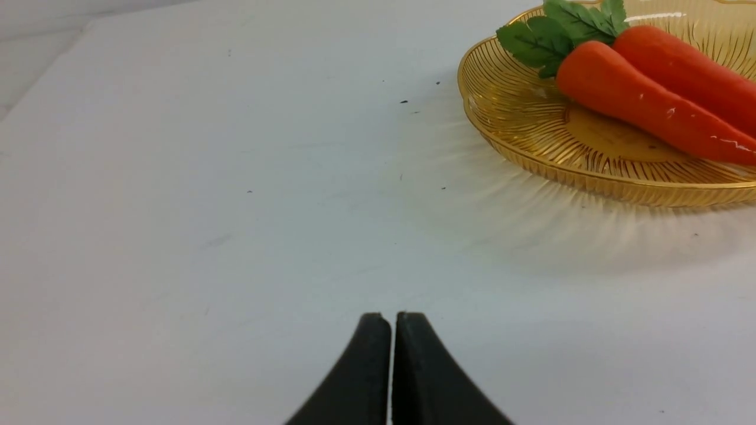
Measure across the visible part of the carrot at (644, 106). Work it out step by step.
Real size ≈ 12.7 cm
Opposite edges: (566, 57), (736, 163)
Apparent size = √((736 − 566)² + (163 − 57)²) = 200 px
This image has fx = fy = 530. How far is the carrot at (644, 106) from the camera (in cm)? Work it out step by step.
Distance from the camera = focal length × real size / apparent size = 530 × 12.7 / 200 = 33.7 cm
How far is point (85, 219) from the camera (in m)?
0.370
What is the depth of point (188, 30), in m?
0.615
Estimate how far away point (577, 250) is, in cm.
29.5
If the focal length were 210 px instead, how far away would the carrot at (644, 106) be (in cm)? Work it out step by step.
Distance from the camera = focal length × real size / apparent size = 210 × 12.7 / 200 = 13.3 cm
